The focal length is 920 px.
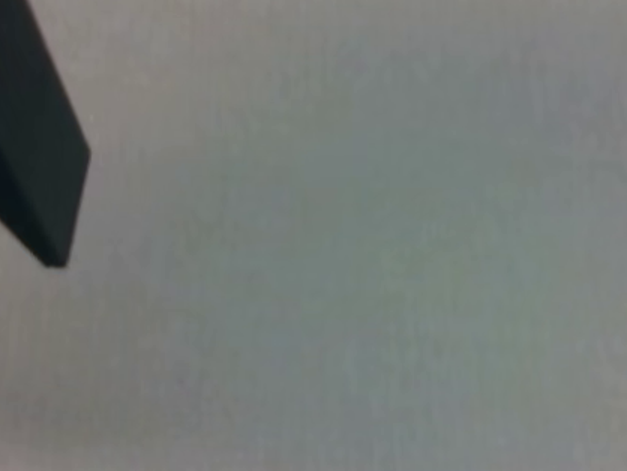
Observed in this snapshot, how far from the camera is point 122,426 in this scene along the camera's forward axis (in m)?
0.24

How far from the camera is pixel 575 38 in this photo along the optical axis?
1.165ft

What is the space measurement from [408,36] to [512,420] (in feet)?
0.48

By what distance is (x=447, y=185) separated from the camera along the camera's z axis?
30.5 cm

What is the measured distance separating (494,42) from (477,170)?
0.06m

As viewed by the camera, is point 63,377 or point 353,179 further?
point 353,179

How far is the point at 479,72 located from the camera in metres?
0.33

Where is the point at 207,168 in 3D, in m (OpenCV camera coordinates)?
(-0.032, -0.020, 0.286)

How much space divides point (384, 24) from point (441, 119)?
44mm

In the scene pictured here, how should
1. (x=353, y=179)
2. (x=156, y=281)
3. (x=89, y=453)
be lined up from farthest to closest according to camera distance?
(x=353, y=179) > (x=156, y=281) > (x=89, y=453)

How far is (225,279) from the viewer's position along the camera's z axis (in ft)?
0.88

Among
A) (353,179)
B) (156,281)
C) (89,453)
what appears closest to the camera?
(89,453)

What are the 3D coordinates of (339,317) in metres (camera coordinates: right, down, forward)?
(0.008, 0.024, 0.271)

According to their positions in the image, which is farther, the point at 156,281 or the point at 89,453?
the point at 156,281

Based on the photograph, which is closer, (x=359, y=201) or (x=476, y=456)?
(x=476, y=456)

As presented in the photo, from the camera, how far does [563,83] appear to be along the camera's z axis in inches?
13.42

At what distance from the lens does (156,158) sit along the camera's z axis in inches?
11.16

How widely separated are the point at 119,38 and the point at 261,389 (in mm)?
125

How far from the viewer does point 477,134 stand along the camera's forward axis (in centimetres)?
31.9

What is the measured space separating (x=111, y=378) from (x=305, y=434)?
5.3 cm

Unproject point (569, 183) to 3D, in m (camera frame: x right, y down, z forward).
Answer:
(0.089, -0.018, 0.317)

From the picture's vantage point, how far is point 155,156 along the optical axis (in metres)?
0.28

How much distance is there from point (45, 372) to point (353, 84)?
0.462 feet
